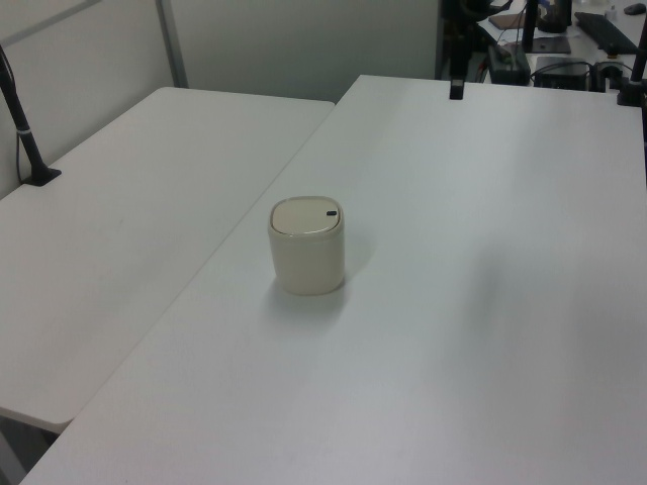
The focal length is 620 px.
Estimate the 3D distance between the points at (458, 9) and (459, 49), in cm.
5.8
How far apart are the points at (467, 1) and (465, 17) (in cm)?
2.3
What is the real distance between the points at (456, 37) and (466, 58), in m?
0.033
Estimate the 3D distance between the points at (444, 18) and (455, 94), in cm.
11.4
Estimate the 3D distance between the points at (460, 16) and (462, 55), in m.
0.058
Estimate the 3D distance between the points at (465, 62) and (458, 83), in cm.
4.4
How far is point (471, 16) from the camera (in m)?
0.915
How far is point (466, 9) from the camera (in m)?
0.910
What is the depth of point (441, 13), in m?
0.940
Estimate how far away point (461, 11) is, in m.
0.913
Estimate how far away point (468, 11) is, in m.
0.912
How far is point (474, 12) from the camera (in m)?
0.913
